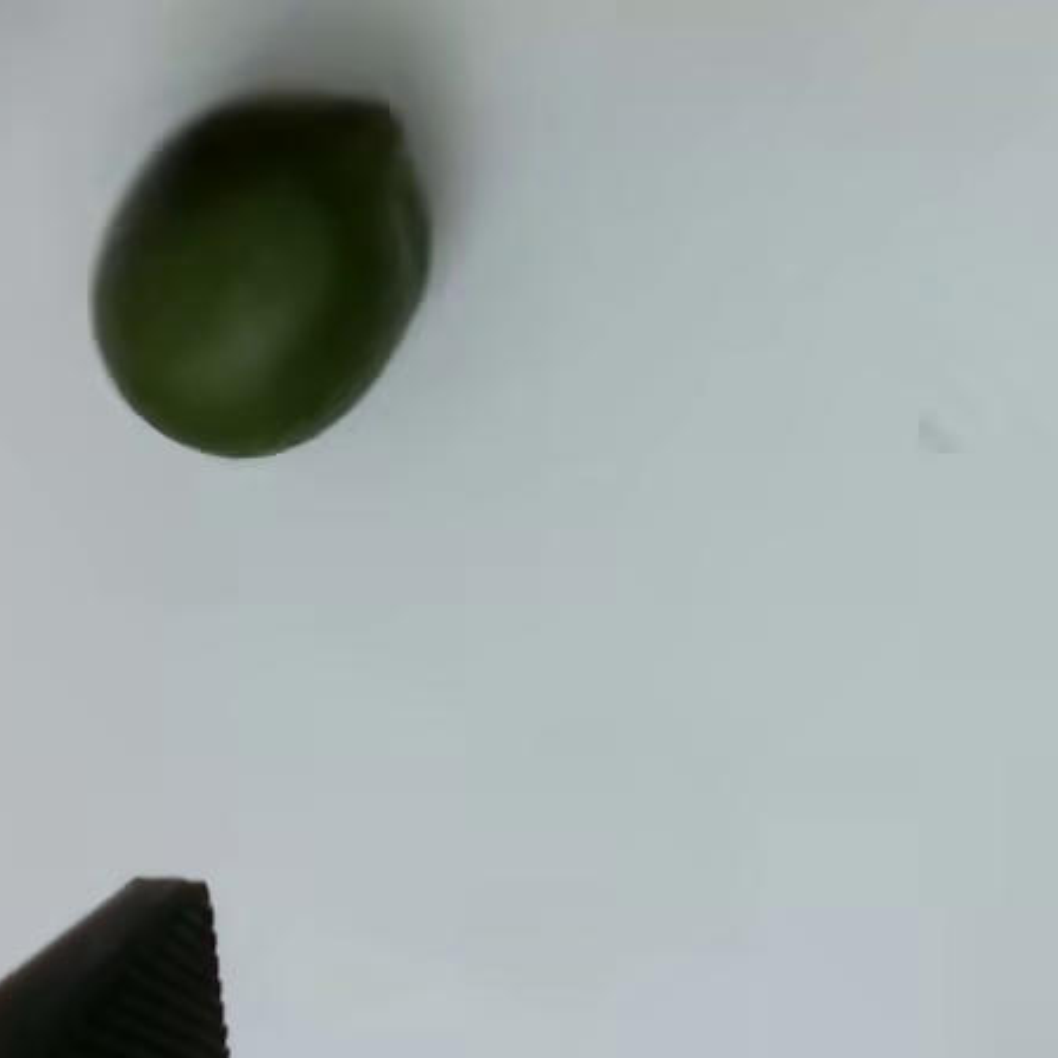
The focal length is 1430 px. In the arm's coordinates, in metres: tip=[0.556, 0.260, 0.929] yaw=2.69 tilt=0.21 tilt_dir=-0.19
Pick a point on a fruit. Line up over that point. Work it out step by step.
Fruit: pixel (263, 272)
Going straight down, the gripper lands at: (831, 309)
Error right in the image ≈ -0.089 m
Error up in the image ≈ 0.023 m
Image right, in the arm's axes = (cos(yaw), sin(yaw)) = (cos(2.69), sin(2.69)) = (-0.900, 0.436)
Image up, in the arm's axes = (-sin(yaw), cos(yaw)) = (-0.436, -0.900)
Move = error right × image right + error up × image up = -0.089 × (-0.900, 0.436) + 0.023 × (-0.436, -0.900) = (0.070, -0.060) m
New position = tip + move = (0.556, 0.260) + (0.070, -0.060) = (0.626, 0.200) m
Length of the move = √(0.070² + (-0.060)²) = 0.092 m
Lined up before the move (within 0.02 m)? 0.092 ≥ 0.02, so no
